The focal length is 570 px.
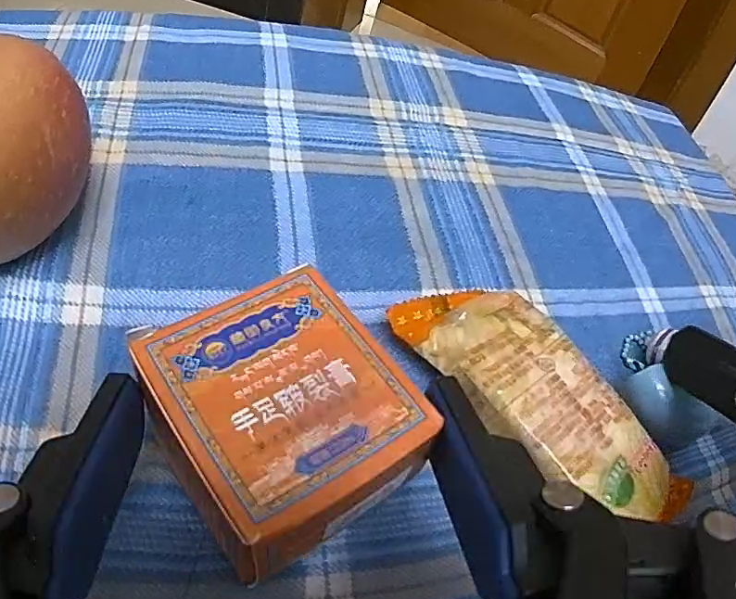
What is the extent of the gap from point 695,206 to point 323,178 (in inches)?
8.82

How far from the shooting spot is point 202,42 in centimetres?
24.1

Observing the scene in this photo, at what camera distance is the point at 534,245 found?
22.4 cm

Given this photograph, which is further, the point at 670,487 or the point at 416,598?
the point at 670,487

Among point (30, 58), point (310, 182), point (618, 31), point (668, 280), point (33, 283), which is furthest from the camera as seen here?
point (618, 31)

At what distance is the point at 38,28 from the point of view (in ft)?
0.713

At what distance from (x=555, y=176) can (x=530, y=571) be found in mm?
218

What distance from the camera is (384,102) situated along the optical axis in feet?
0.823

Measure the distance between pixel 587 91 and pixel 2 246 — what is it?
333 mm

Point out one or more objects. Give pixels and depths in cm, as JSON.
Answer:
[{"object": "snack wrapper", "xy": [536, 404], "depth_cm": 15.3}, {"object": "orange box", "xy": [285, 422], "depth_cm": 10.2}, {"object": "blue checked tablecloth", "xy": [296, 144], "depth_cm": 21.8}]

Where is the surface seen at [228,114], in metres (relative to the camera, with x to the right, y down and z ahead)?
(-0.056, -0.075, 0.217)

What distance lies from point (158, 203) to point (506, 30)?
59.01 inches

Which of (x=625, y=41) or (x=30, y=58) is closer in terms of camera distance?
(x=30, y=58)

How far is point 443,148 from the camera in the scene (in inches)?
9.59

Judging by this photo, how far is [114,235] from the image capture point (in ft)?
0.552

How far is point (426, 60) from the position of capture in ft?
0.934

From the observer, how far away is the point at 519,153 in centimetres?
25.9

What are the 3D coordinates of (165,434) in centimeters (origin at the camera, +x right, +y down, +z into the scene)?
(-3.9, 2.8, 10.6)
